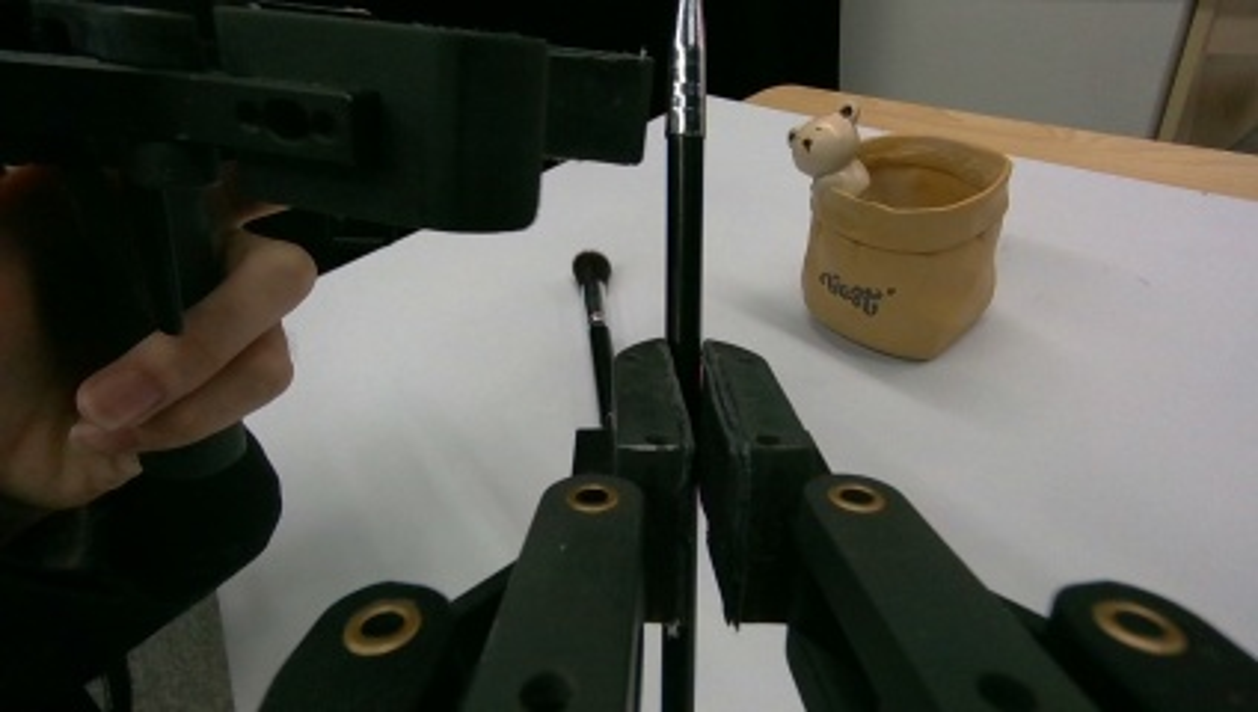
Prompt: To grasp the small tan pot seen at 897,253, what opening width is needed? Roughly is fine.
Response: 8 centimeters

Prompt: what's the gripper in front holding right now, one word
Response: Brush

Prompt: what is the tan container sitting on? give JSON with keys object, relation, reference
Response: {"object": "tan container", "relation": "on", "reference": "white table"}

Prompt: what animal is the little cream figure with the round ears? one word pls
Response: Bear

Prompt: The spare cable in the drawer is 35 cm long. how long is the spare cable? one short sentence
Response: The spare cable is 35 cm long.

